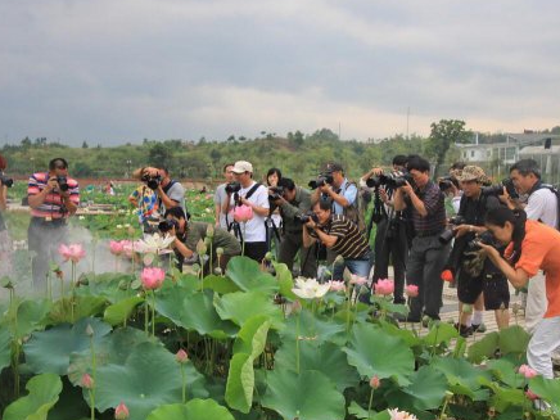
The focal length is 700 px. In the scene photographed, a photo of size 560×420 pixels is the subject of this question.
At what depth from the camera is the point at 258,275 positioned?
9.92 ft

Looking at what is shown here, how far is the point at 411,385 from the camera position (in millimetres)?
2646

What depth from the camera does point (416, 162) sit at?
5.63m

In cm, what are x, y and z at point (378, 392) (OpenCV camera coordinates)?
(38, 70, 267)

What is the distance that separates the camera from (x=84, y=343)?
7.65 ft

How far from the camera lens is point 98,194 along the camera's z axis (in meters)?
24.3

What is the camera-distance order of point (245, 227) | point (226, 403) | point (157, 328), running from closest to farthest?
point (226, 403) < point (157, 328) < point (245, 227)

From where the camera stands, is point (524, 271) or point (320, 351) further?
point (524, 271)

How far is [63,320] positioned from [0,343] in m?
0.33

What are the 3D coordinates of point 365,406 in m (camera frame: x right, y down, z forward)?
(0.32, 0.73, 2.58)

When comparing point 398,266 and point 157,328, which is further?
point 398,266

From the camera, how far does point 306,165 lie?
42916 millimetres

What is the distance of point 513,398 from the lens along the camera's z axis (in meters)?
2.80

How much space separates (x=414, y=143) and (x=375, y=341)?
53163 mm

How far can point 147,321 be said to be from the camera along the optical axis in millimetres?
2438

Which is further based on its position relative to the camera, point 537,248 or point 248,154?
point 248,154

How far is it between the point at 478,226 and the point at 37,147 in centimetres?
3973

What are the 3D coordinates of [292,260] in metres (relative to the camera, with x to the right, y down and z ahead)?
(0.11, 0.45, 6.32)

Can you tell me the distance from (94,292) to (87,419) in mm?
1017

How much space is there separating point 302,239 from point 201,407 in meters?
4.21

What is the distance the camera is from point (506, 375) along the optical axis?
3068 mm

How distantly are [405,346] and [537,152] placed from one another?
4099 centimetres

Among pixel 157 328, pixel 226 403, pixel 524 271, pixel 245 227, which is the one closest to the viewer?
pixel 226 403
